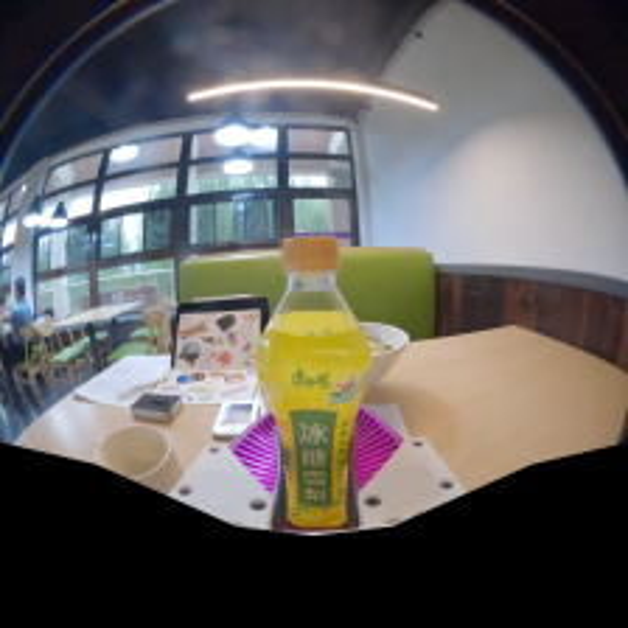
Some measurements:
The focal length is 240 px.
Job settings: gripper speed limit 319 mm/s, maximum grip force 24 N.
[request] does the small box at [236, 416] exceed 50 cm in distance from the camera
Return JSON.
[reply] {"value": false}
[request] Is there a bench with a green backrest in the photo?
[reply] Yes, there is
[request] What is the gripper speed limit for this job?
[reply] 319 mm/s
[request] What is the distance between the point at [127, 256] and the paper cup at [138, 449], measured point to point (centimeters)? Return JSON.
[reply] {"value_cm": 328.4}
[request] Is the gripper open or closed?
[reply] Closed around a bottle
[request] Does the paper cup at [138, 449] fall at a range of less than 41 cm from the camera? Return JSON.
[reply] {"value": true}
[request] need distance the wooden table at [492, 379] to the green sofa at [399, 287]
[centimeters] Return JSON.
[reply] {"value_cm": 89.5}
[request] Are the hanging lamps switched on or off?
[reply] The hanging lamps are switched on.
